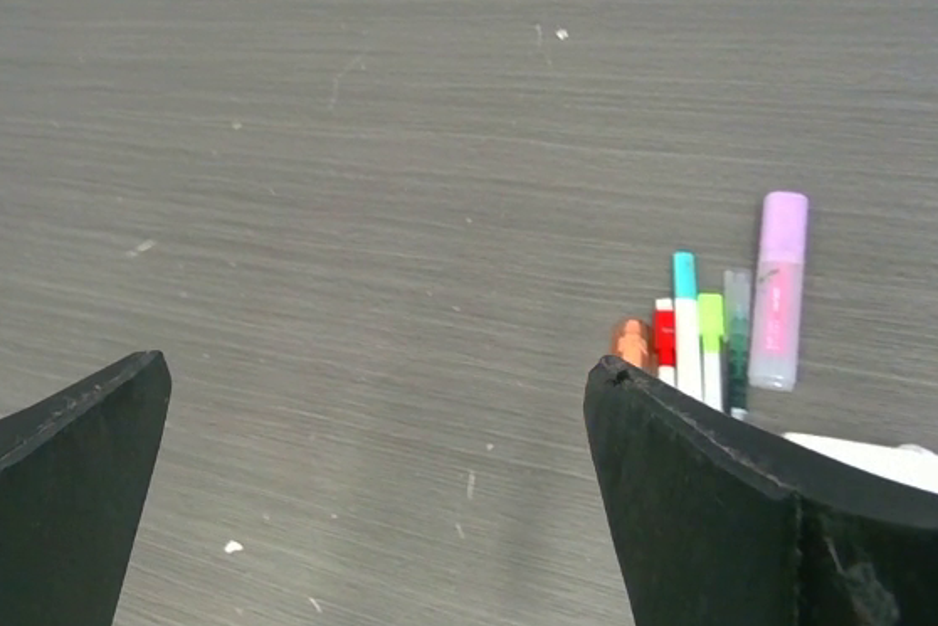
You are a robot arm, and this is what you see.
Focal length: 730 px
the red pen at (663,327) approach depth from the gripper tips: 165 mm
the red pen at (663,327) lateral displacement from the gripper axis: right by 164 mm
